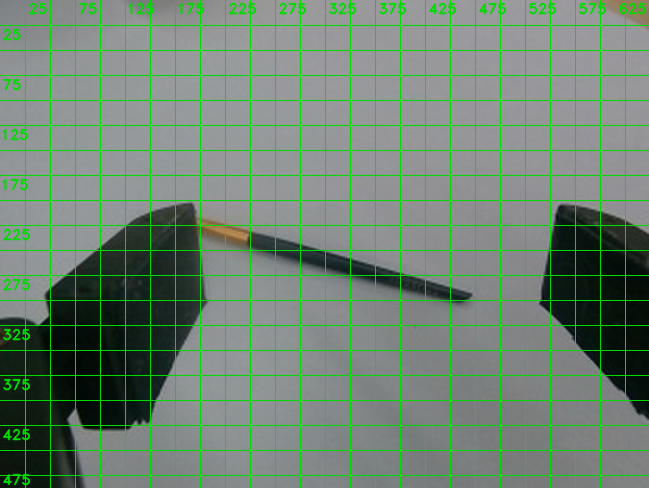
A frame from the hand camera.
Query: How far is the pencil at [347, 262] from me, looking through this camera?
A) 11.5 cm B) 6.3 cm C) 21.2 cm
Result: C) 21.2 cm
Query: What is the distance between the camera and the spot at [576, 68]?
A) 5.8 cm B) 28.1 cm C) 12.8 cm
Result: B) 28.1 cm
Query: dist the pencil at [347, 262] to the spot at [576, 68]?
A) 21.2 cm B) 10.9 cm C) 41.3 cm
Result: A) 21.2 cm
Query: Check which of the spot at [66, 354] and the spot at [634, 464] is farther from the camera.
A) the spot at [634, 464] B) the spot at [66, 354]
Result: A) the spot at [634, 464]
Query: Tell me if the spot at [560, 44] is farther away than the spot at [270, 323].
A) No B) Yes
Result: B) Yes
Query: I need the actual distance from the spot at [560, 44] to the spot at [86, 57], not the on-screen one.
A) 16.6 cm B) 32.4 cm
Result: B) 32.4 cm
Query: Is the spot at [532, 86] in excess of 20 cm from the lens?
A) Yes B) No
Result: A) Yes
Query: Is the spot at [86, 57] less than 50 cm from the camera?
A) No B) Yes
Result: B) Yes
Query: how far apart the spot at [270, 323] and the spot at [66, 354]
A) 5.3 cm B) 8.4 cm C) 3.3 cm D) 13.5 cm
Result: D) 13.5 cm
